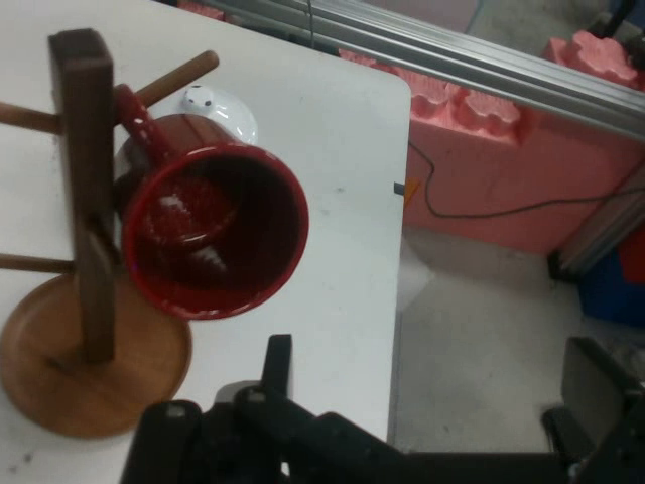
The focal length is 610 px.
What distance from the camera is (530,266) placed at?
1.524 meters

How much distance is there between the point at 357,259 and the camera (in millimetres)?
656

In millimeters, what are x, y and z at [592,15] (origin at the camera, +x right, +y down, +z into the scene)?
(1166, -980, 2669)

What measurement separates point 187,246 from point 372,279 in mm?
281

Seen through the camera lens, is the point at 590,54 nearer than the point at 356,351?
No

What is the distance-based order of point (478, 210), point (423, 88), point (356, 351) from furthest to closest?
point (478, 210) > point (423, 88) > point (356, 351)

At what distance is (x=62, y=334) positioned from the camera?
0.510 meters

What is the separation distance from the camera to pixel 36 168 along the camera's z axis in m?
0.620

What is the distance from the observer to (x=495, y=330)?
137.7cm

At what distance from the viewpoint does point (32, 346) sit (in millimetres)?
497

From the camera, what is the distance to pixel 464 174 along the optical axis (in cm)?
135.9

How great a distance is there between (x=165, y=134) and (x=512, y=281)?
1.284m

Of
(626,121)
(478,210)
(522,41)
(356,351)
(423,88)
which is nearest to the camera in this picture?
(356,351)

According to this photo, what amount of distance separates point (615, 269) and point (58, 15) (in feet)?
4.065

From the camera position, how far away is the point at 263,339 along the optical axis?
0.567 meters

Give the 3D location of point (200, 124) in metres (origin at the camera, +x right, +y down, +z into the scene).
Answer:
(-0.071, -0.067, 0.351)

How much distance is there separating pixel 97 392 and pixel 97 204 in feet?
0.692

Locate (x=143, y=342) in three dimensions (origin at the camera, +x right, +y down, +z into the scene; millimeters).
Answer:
(-153, 86, 522)

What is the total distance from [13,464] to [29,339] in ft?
0.321

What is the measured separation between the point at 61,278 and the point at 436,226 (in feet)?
3.595

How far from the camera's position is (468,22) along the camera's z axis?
4.231 ft

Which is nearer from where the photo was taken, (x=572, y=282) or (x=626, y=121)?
(x=626, y=121)
